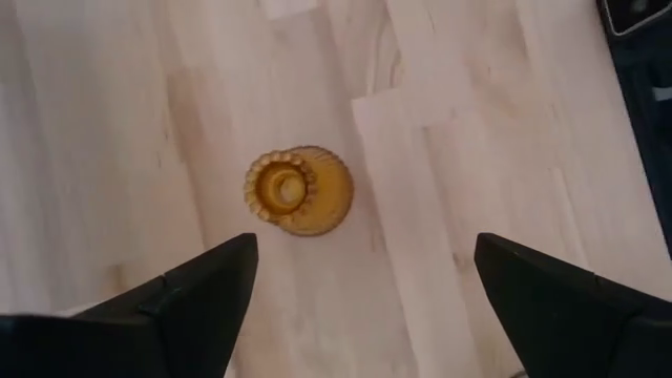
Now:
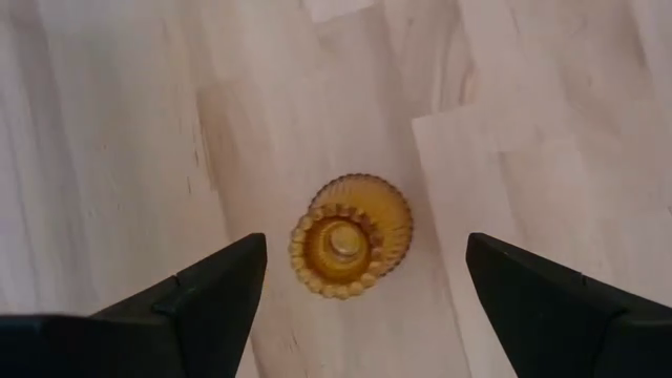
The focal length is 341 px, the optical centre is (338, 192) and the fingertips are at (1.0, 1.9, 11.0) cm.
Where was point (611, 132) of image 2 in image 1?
[507, 111]
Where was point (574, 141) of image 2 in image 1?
[480, 118]
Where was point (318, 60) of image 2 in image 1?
[272, 50]
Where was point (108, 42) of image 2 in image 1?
[84, 35]
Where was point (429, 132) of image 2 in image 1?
[365, 111]
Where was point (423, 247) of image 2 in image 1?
[362, 204]
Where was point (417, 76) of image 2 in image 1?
[355, 64]
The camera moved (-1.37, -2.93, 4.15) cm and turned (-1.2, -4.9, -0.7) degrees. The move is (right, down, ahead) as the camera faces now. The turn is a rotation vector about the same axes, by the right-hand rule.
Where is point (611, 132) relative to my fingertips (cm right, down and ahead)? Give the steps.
Same point in image 1: (507, 111)
Lens distortion: small
Corrected for the turn = (507, 111) rotated by (1.2, 4.9, 0.7) degrees = (547, 102)
Parallax in x = 547 - 611 = -64 px
Pixels from centre = 547 - 338 = 209 px
Depth = (focal length * move right - pixels from centre * move ahead) / parallax = (341 * (-1.37) - 209 * 4.15) / (-64) = (-467.17 - 867.35) / (-64) = -1334.52 / (-64) = 20.9 cm
Right of the camera: about 17.0 cm
Down from the camera: about -3.7 cm
From the fingertips = (right, down, depth) - fingertips = (17.0, -3.7, 20.9) - (1.0, 1.9, 11.0) = (16.0, -5.6, 9.9) cm
If I closed now, would that point be between the fingertips? no
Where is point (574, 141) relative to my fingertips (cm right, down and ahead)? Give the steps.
Same point in image 1: (480, 118)
Lens distortion: small
Corrected for the turn = (480, 118) rotated by (1.2, 4.9, 0.7) degrees = (517, 109)
Parallax in x = 517 - 574 = -57 px
Pixels from centre = 517 - 338 = 179 px
Depth = (focal length * move right - pixels from centre * move ahead) / parallax = (341 * (-1.37) - 179 * 4.15) / (-57) = (-467.17 - 742.85) / (-57) = -1210.02 / (-57) = 21.2 cm
Right of the camera: about 14.9 cm
Down from the camera: about -3.2 cm
From the fingertips = (right, down, depth) - fingertips = (14.9, -3.2, 21.2) - (1.0, 1.9, 11.0) = (13.9, -5.1, 10.2) cm
If I closed now, would that point be between the fingertips? no
